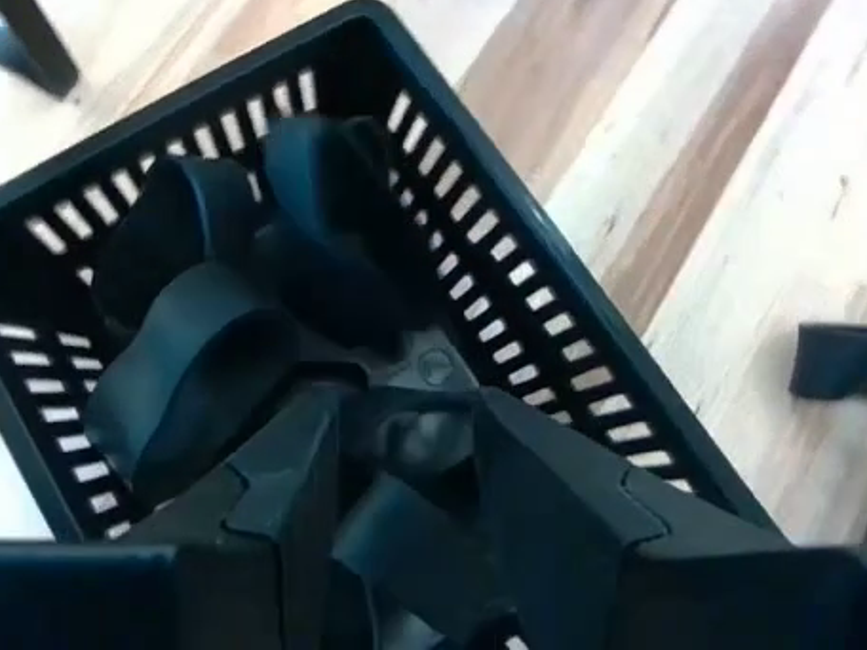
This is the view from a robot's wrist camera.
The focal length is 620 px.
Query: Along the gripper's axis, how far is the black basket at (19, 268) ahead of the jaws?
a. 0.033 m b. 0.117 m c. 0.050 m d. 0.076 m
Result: a
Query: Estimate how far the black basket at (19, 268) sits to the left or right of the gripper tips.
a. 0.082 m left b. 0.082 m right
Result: a
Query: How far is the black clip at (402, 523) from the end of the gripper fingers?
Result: 0.024 m
